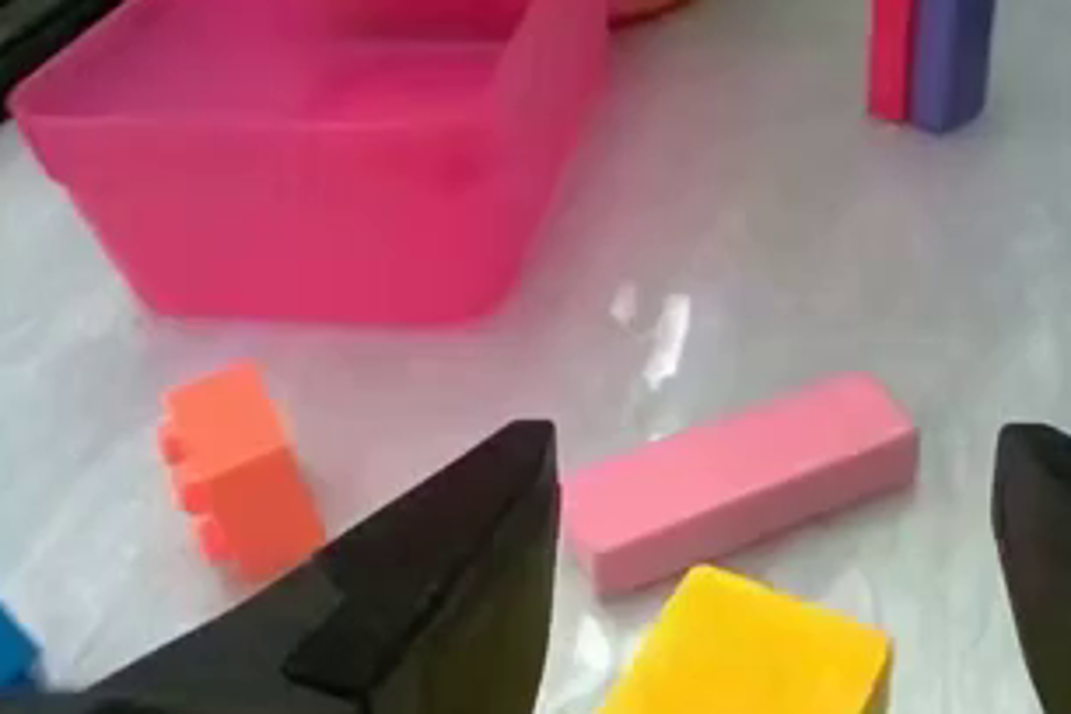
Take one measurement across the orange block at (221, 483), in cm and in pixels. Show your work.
True size ≈ 2.4 cm
Endpoints: (177, 501), (294, 454)
Size in the image = √((294 - 177)² + (501 - 454)²) = 126 px
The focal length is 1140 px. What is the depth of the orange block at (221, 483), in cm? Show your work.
Depth = focal length · true size / size in the image = 1140 · 2.4 / 126 = 21.7 cm
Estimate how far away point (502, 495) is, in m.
0.09
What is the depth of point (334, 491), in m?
0.26
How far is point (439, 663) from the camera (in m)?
0.07
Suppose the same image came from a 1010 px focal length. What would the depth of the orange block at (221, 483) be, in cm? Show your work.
Depth = focal length · true size / size in the image = 1010 · 2.4 / 126 = 19.2 cm
